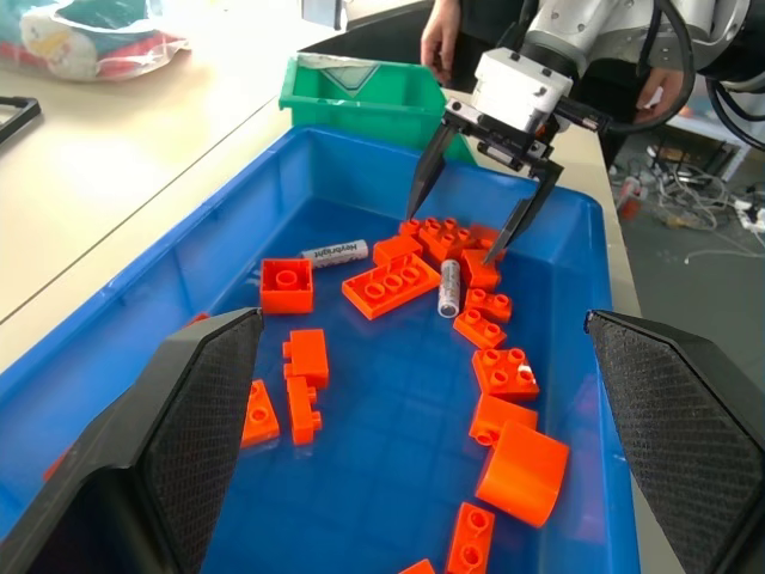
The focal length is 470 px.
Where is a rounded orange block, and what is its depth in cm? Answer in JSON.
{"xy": [521, 478], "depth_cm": 20.1}
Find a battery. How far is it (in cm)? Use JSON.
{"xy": [450, 268], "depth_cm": 31.8}
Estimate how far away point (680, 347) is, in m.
0.075
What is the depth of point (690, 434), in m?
0.068
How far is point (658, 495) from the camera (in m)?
0.076
